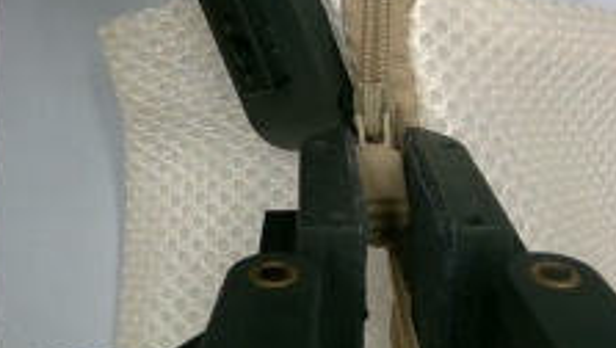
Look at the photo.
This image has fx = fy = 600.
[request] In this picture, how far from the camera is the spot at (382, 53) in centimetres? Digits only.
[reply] 9.8
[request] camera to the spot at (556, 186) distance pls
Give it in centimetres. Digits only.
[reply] 15.9
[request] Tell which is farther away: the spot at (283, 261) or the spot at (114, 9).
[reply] spot at (114, 9)
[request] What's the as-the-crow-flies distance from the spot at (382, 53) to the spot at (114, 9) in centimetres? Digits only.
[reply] 10.6
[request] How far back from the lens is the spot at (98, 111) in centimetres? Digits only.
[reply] 16.7
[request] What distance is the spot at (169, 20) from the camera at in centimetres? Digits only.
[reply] 13.6
